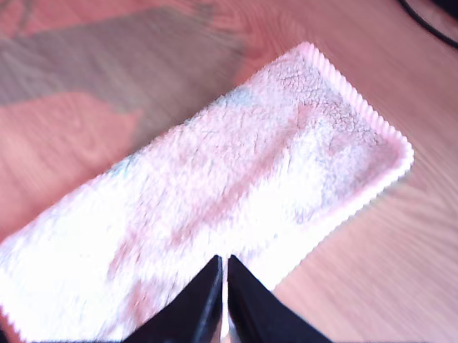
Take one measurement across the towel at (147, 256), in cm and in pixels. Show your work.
Physical size: about 27.8 cm
Edges: (21, 338), (373, 110)
Size in the image = sqrt((373 - 21)^2 + (338 - 110)^2) = 419 px
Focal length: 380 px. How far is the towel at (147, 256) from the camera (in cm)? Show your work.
Depth = focal length * physical size / size in the image = 380 * 27.8 / 419 = 25.2 cm
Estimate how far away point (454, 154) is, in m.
0.287
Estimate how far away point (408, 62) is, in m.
0.325
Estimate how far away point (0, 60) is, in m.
0.330
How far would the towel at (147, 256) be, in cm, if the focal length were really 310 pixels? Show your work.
Depth = focal length * physical size / size in the image = 310 * 27.8 / 419 = 20.6 cm
